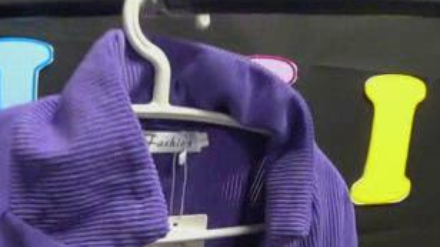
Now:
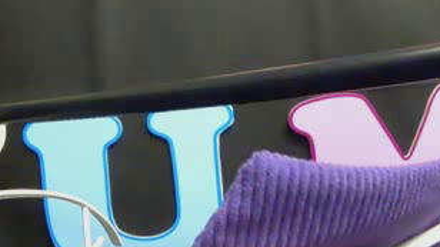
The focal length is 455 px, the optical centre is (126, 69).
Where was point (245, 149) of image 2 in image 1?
[54, 84]
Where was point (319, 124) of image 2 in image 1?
hidden
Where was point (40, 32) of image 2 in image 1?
out of view
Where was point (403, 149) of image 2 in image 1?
hidden
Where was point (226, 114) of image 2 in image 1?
[47, 53]
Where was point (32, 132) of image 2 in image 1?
out of view
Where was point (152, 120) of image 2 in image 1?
out of view
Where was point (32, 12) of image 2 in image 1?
out of view
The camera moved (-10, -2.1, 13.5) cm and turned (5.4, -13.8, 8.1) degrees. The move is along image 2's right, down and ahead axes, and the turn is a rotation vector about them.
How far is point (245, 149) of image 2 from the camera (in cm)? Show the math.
Match in image 1: (54, 84)
Lens distortion: too large to triangulate
Depth: about 64.5 cm
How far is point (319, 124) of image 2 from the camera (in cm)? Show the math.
Match in image 1: hidden, so can't triangulate
Depth: about 62.5 cm
